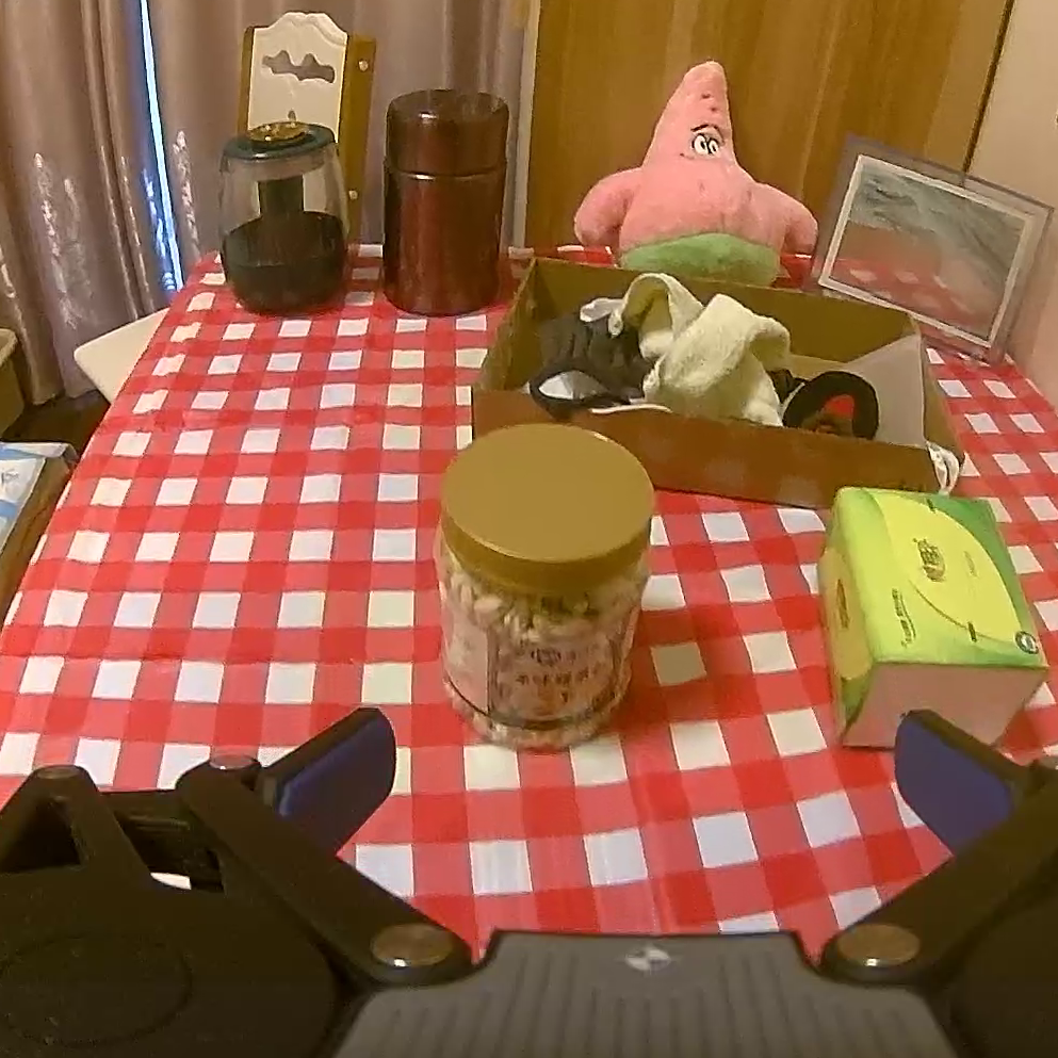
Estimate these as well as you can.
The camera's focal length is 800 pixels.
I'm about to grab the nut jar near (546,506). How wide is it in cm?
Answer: 9.0 cm.
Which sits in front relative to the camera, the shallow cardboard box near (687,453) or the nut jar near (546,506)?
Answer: The nut jar.
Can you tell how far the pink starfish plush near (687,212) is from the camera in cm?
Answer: 67.3 cm.
